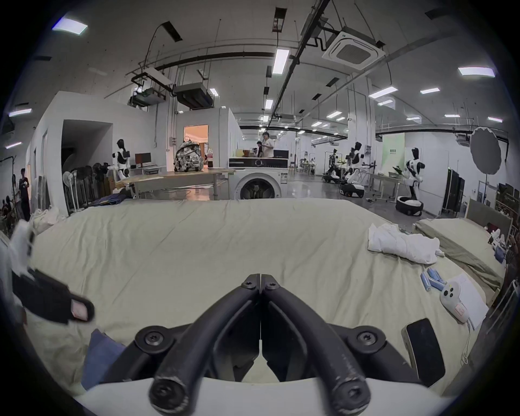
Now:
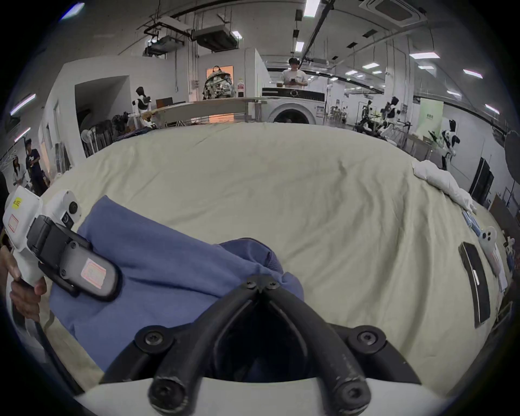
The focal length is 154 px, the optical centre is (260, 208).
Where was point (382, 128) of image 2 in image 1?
[348, 175]
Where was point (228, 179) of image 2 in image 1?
[183, 297]
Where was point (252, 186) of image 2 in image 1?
[200, 307]
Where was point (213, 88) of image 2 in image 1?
[183, 160]
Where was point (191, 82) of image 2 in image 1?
[169, 139]
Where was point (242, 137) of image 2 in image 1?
[201, 233]
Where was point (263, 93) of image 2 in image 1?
[230, 164]
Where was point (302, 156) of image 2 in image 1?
[248, 264]
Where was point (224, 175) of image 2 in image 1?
[180, 293]
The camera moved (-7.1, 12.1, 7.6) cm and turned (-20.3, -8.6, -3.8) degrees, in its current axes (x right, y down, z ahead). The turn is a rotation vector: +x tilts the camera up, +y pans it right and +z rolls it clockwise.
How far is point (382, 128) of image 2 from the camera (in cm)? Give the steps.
Same point in image 1: (348, 175)
Lens distortion: too large to triangulate
Depth by eye ≈ 290.5 cm
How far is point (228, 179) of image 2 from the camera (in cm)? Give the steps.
Same point in image 1: (183, 297)
Lens distortion: too large to triangulate
Depth by eye ≈ 25.2 cm
